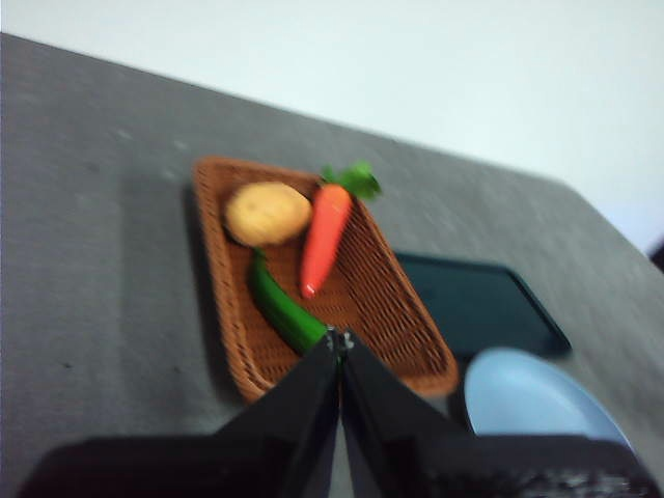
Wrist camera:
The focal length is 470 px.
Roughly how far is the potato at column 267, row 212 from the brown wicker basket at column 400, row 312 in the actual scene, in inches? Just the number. 6.3
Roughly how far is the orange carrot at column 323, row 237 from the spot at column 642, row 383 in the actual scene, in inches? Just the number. 19.2
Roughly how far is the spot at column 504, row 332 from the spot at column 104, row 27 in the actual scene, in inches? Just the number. 25.9
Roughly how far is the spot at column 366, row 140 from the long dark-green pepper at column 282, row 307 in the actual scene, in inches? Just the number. 20.7
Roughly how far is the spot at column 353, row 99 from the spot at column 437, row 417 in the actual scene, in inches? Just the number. 31.7
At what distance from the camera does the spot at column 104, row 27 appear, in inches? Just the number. 25.1
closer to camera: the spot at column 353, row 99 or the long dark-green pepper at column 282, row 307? long dark-green pepper at column 282, row 307
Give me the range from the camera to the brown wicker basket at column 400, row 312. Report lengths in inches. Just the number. 17.4
